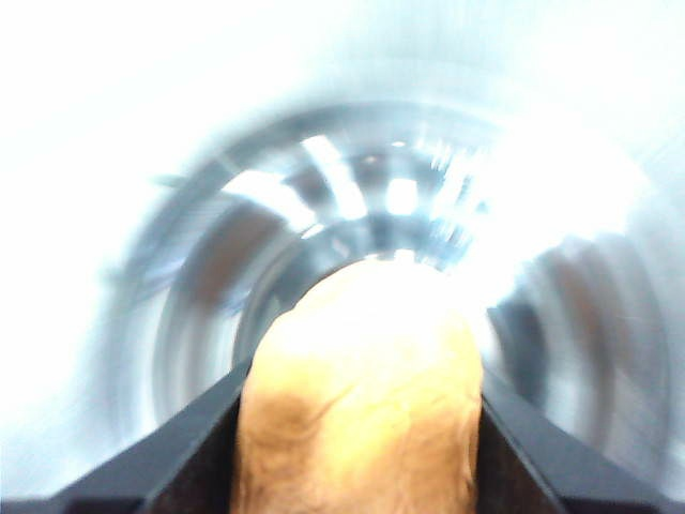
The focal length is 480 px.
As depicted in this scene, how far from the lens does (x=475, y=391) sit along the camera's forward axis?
99 mm

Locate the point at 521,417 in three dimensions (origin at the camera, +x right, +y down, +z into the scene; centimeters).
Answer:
(3.2, 3.1, 9.2)

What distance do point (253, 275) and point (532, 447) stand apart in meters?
0.224

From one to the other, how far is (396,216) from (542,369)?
11.3 centimetres

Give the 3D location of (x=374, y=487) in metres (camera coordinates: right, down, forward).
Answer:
(0.004, 0.039, 0.082)

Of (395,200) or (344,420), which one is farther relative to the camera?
(395,200)

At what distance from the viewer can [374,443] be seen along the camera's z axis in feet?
0.270

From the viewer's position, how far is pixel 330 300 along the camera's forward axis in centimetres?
9.5

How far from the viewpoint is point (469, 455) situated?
0.300 ft

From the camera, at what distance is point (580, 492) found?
0.225ft

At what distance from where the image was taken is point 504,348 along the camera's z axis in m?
0.270

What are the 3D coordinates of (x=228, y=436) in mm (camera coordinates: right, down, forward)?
(-24, 36, 96)

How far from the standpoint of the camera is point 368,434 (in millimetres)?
82

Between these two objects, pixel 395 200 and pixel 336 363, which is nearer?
pixel 336 363

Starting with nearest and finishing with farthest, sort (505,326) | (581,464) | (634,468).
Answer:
(581,464) → (634,468) → (505,326)

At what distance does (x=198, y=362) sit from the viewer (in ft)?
0.870

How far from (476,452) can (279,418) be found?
42mm

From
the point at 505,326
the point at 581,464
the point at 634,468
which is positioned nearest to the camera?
the point at 581,464

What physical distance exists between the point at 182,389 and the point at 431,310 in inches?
7.56

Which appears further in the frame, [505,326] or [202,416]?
[505,326]

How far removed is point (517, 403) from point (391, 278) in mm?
36

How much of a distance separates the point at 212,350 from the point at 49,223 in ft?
0.657

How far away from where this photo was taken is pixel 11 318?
36.9 centimetres
